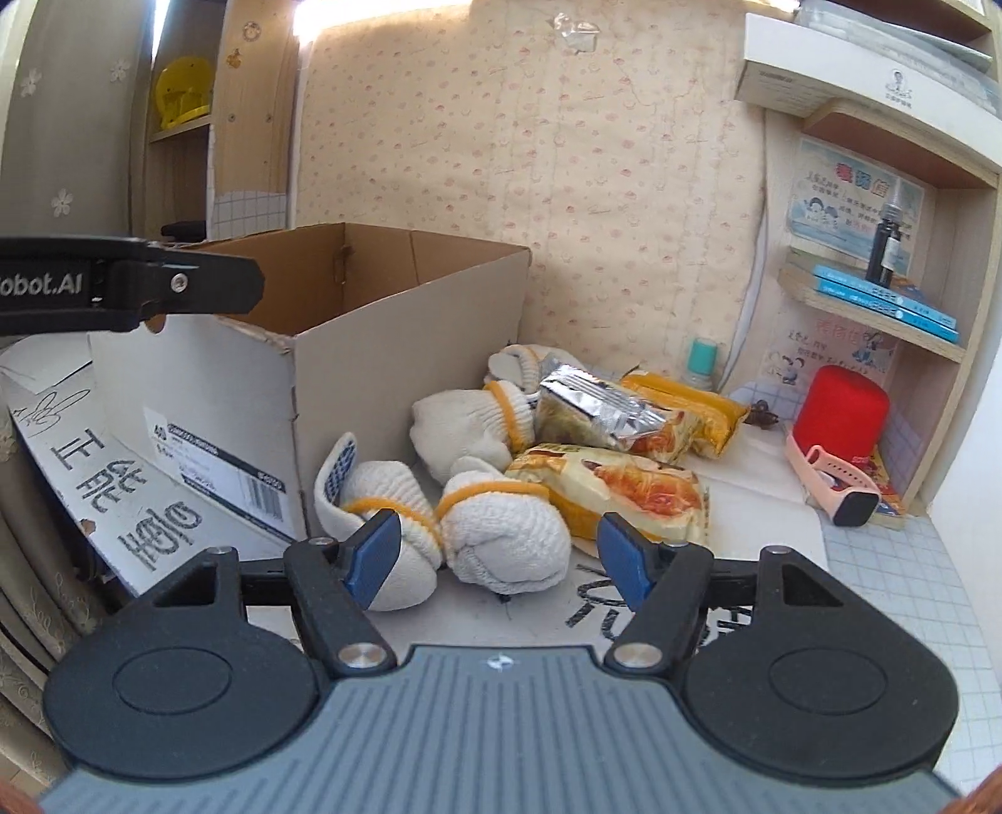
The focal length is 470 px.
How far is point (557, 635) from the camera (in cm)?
19.8
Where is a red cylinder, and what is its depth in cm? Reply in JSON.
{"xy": [843, 414], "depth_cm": 29.9}
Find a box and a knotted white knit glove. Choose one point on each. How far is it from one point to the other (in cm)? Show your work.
Box: at (367, 320), depth ≈ 21.0 cm
Knotted white knit glove: at (506, 541), depth ≈ 20.1 cm
Difference across the image ≈ 11.9 cm
Depth difference = 21.0 - 20.1 = 0.9 cm
Distance = √(difference across the image² + depth difference²) = √(11.9² + 0.9²) = 11.9 cm
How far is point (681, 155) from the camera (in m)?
0.382
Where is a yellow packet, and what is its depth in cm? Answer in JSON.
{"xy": [721, 414], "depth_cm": 33.3}
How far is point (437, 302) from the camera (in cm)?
27.7
